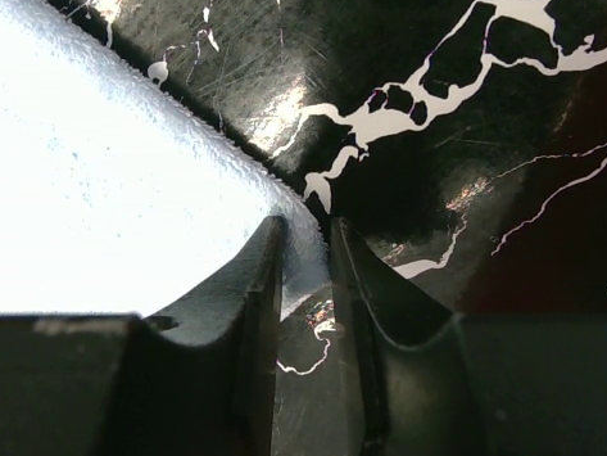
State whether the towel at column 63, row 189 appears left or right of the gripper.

Left.

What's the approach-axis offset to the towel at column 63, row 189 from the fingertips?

1.1 centimetres.

